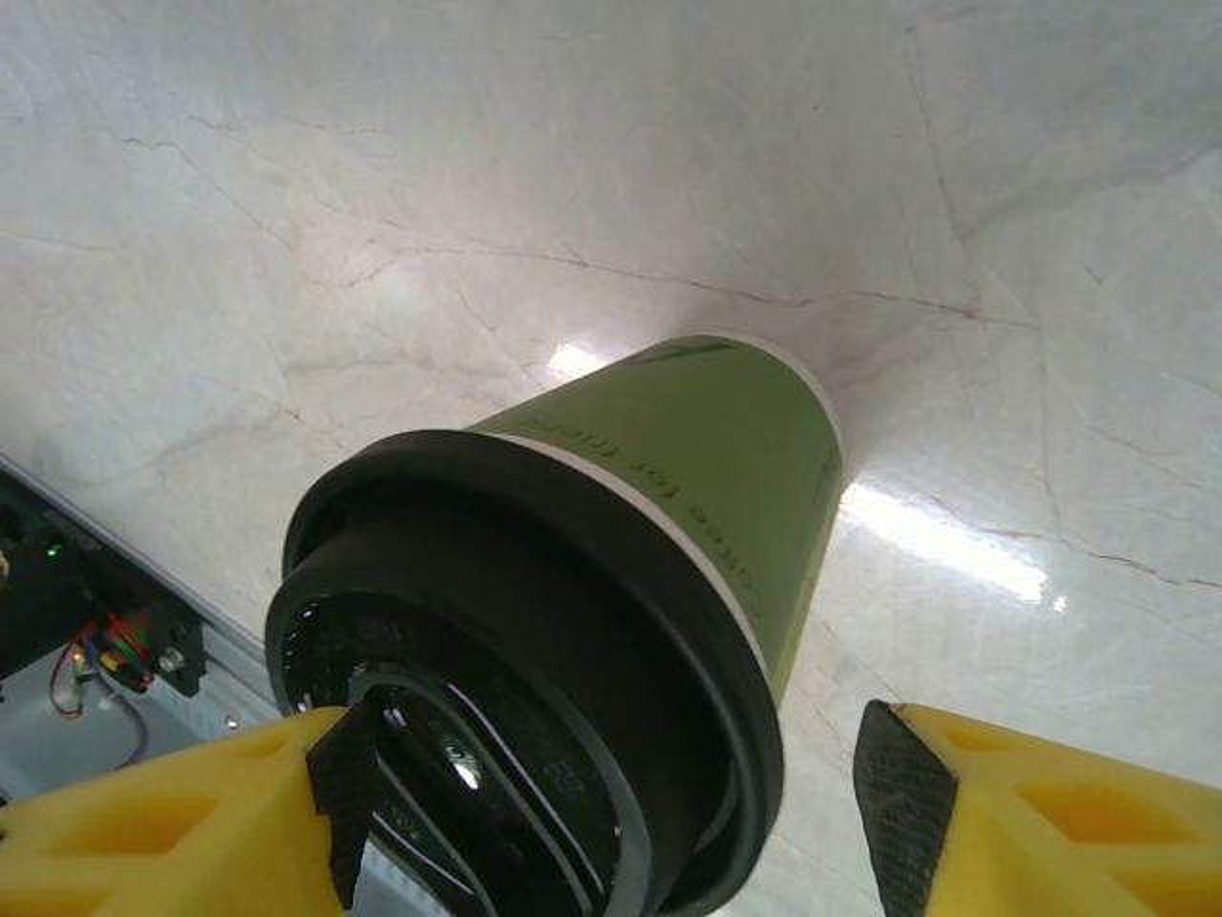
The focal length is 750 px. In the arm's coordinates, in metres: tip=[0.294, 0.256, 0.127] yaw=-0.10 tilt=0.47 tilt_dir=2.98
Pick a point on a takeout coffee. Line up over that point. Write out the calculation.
Takeout coffee: at (705, 440)
Going straight down, the gripper lands at: (614, 744)
Gap right in the picture ≈ -0.007 m (measured in the arm's xy plane; from this camera angle, the point appears right of the landing spot)
Gap up in the picture ≈ 0.020 m
Picture right, in the arm's axes = (cos(yaw), sin(yaw)) = (cos(-0.10), sin(-0.10)) = (0.995, -0.100)
Picture up, in the arm's axes = (-sin(yaw), cos(yaw)) = (0.100, 0.995)
Move = gap right × picture right + gap up × picture up = -0.007 × (0.995, -0.100) + 0.020 × (0.100, 0.995) = (-0.005, 0.021) m
Goal = tip + move = (0.294, 0.256) + (-0.005, 0.021) = (0.289, 0.277) m
Distance to move = √((-0.005)² + 0.021²) = 0.022 m
Lined up already (within 0.02 m)? 0.022 ≥ 0.02, so no
